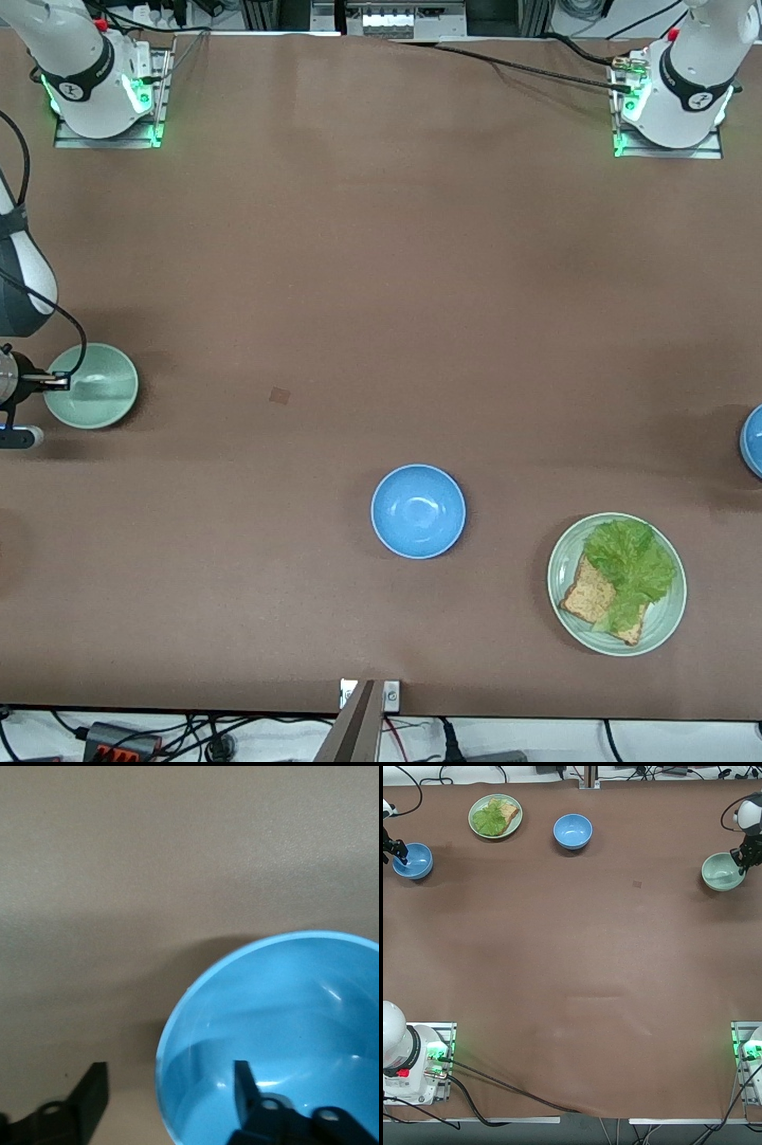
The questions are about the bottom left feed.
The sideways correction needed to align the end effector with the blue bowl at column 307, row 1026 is 8 cm to the right.
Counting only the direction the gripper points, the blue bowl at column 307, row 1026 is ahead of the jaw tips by 2 cm.
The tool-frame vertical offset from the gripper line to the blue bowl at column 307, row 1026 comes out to 2 cm up.
